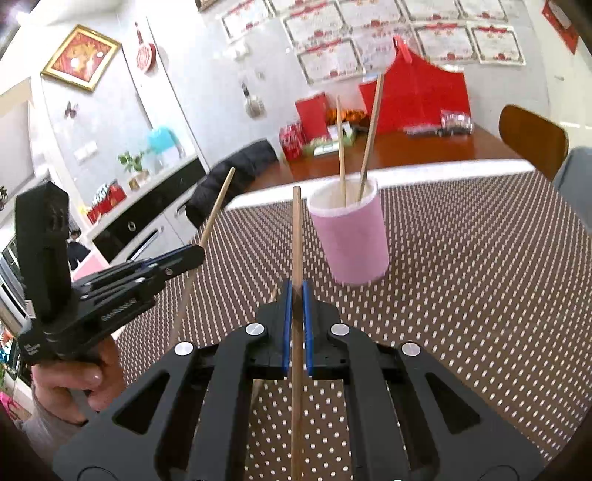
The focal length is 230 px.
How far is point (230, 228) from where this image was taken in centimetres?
52.5

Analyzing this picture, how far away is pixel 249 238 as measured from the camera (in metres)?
0.456

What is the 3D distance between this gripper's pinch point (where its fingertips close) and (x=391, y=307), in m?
0.150

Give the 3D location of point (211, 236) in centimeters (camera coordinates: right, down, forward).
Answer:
(-20.8, 1.9, 52.8)

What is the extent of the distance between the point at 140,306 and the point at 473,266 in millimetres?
324

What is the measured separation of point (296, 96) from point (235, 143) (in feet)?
1.548

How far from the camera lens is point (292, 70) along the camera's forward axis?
0.889m

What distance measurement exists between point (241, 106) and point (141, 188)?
700mm

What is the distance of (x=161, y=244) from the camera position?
1.108m

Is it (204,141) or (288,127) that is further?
(204,141)

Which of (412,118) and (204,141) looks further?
(204,141)

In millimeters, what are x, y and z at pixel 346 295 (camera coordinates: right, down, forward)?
(60, 81, 266)

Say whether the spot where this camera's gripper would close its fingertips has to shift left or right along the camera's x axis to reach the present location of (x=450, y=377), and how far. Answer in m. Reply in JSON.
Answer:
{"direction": "right", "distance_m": 0.047}

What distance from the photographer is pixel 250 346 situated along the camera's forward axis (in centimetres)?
7.1

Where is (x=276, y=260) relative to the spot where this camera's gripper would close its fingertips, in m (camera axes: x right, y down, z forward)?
(-0.035, 0.015, 0.241)

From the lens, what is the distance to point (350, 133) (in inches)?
30.57

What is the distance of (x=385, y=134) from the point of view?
749 millimetres

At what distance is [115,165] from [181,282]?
125.1cm

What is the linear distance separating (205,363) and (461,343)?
0.219 metres

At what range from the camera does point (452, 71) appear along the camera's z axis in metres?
0.505

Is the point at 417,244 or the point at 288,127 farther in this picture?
the point at 288,127

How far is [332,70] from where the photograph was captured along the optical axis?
0.832 metres

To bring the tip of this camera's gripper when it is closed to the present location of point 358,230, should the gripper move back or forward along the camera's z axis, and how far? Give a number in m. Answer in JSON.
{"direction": "forward", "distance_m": 0.098}

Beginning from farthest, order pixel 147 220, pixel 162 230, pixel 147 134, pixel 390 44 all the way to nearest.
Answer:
pixel 147 134
pixel 162 230
pixel 147 220
pixel 390 44

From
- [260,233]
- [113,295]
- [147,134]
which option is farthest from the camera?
[147,134]

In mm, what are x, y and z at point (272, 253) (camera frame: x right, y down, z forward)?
(-43, 43, 389)

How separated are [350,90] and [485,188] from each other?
0.788 meters
